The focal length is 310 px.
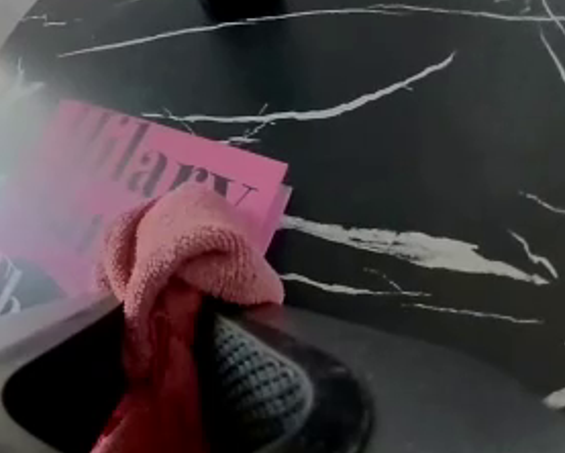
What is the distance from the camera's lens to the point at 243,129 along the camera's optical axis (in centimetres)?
17.6

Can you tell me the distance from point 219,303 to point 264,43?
176 millimetres

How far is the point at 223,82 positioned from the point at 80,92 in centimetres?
12.9

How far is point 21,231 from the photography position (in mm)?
136

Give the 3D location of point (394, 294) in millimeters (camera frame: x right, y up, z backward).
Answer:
(50, -31, -149)

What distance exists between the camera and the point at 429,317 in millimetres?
145

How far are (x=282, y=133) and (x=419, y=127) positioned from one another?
0.243 ft

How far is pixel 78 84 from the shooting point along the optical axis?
0.203 m

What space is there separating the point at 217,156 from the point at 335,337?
0.092 meters

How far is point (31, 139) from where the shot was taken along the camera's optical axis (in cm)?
19.2

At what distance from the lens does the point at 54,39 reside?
0.229 meters

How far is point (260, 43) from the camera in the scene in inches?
7.56

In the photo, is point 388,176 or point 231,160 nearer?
point 231,160

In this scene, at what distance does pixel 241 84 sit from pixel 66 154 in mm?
120

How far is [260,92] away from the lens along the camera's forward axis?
0.181m

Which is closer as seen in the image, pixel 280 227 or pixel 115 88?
pixel 280 227

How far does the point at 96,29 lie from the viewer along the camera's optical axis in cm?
22.2

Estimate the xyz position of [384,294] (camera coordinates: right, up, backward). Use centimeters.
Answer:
(4.6, -3.1, -14.9)

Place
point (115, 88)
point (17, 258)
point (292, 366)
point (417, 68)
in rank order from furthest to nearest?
point (115, 88), point (417, 68), point (17, 258), point (292, 366)

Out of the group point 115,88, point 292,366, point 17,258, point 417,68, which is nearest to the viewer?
point 292,366

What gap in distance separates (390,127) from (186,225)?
128mm

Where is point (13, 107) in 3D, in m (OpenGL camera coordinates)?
(-0.259, 0.108, -0.208)

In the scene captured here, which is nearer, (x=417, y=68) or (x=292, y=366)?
(x=292, y=366)
